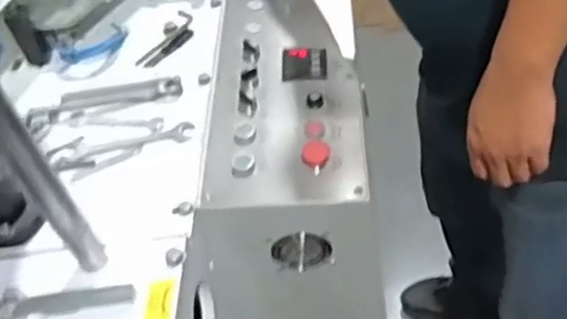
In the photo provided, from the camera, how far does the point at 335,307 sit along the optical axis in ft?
4.80

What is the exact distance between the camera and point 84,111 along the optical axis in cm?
107.7

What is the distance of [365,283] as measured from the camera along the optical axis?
4.860 ft

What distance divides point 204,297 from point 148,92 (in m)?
0.33

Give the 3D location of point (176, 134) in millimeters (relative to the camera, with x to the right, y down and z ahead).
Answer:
(-147, -37, 1011)

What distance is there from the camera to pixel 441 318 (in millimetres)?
1463

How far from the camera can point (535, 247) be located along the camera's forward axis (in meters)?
0.80

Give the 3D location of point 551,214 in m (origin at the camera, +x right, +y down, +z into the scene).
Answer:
(0.308, 0.064, 0.743)

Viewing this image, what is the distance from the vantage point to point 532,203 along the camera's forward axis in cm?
74.8

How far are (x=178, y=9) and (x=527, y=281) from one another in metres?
0.74

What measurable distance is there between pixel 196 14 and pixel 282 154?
1.184 feet

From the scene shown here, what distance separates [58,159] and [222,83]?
0.25 meters

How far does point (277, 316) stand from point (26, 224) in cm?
64.5

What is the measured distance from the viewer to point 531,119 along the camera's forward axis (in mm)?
593

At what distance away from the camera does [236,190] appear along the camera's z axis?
934mm

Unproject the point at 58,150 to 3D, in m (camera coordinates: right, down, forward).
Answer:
(-0.306, -0.015, 1.025)

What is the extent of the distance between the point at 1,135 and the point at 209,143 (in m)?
0.33

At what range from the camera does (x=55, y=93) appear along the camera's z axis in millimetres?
1128
